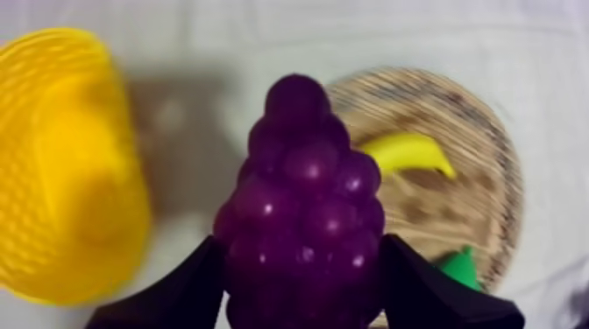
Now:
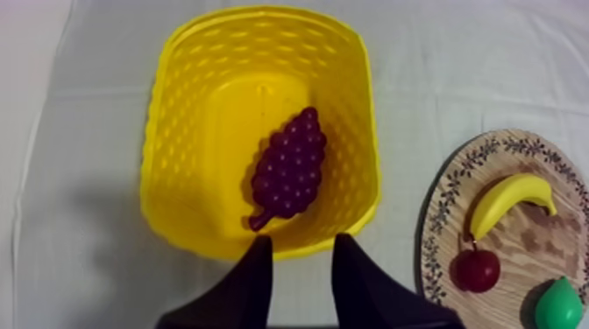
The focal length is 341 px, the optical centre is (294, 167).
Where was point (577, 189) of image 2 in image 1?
[488, 135]
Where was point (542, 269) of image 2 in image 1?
[437, 241]
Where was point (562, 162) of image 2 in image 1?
[465, 102]
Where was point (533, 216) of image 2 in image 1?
[420, 180]
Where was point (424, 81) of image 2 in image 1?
[248, 31]
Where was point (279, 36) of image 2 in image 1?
[47, 56]
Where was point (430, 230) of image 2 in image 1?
hidden
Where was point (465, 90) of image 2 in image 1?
[310, 28]
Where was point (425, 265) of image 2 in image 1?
hidden
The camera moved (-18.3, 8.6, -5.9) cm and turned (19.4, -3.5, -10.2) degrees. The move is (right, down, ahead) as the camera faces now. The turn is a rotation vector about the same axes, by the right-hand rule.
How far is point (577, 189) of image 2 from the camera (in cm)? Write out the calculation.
Match in image 1: (488, 135)
Lens distortion: too large to triangulate
Depth by eye ≈ 37.6 cm
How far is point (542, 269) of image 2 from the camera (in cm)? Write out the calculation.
Match in image 1: (437, 241)
Lens distortion: too large to triangulate
Depth by eye ≈ 35.4 cm
